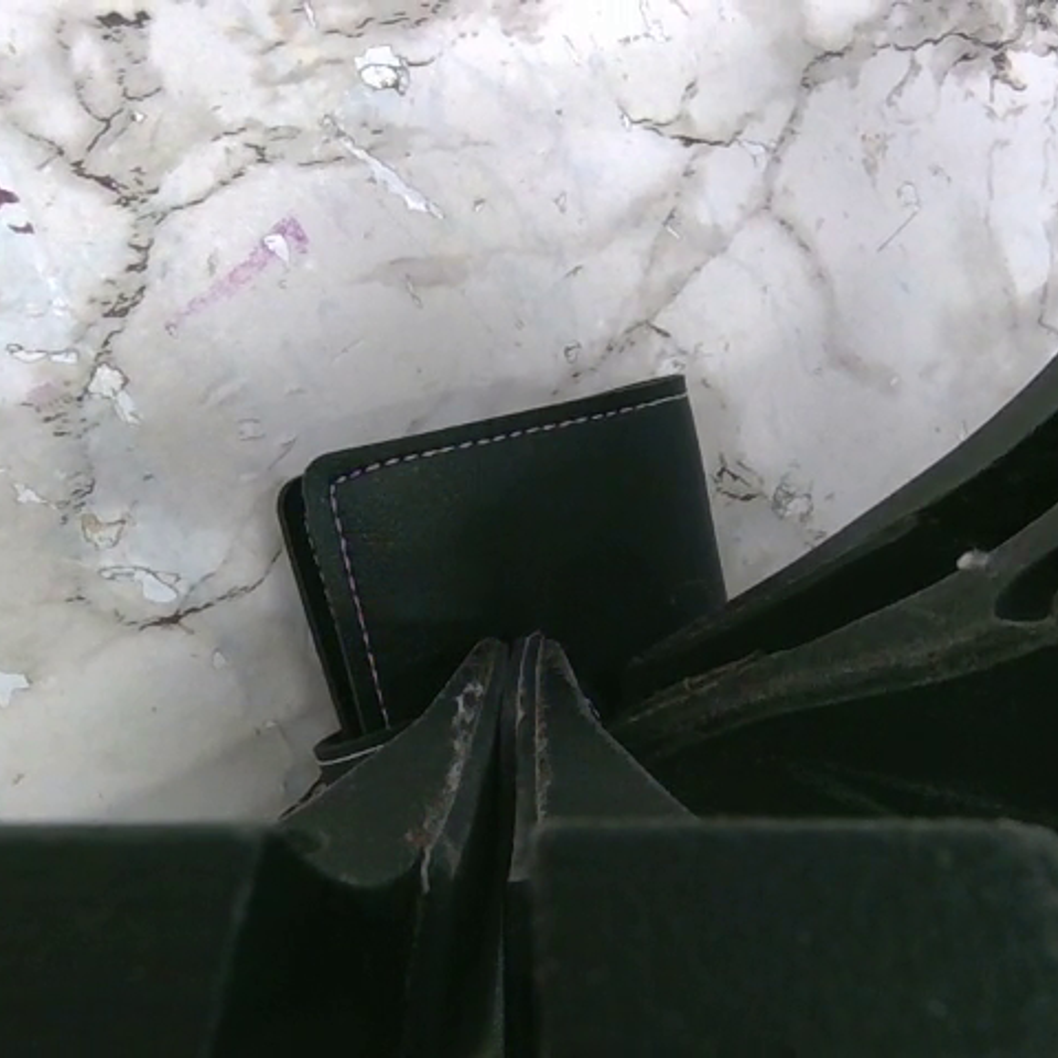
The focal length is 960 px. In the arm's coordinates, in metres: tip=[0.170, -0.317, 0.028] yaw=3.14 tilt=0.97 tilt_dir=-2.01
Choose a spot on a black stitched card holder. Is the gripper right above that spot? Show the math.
Black stitched card holder: pixel (503, 527)
Spot straight below the gripper: (458, 646)
Gap right in the image ≈ 0.001 m
Gap up in the image ≈ 0.020 m
Image right, in the arm's axes = (cos(yaw), sin(yaw)) = (cos(3.14), sin(3.14)) = (-1.000, 0.002)
Image up, in the arm's axes = (-sin(yaw), cos(yaw)) = (-0.002, -1.000)
Move = gap right * image right + gap up * image up = 0.001 * (-1.000, 0.002) + 0.020 * (-0.002, -1.000) = (-0.001, -0.020) m
Target = tip + move = (0.170, -0.317) + (-0.001, -0.020) = (0.169, -0.337) m
Length of the move = sqrt((-0.001)^2 + (-0.020)^2) = 0.02002 m
Lined up (within 0.02 m)? 0.02002 >= 0.02, so no
